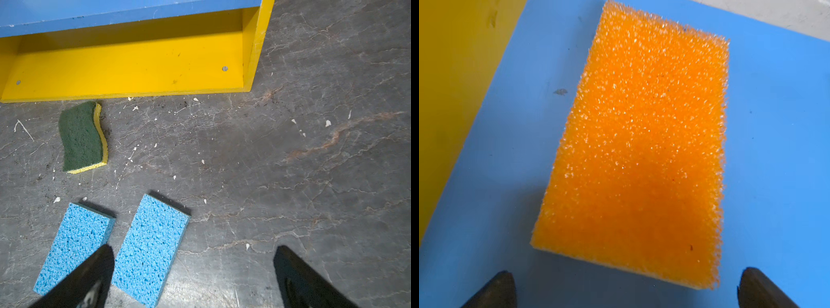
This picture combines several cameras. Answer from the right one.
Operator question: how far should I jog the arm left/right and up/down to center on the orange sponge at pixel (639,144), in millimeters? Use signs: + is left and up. [-5, +35]
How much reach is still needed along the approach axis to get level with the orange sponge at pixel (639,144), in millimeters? 37
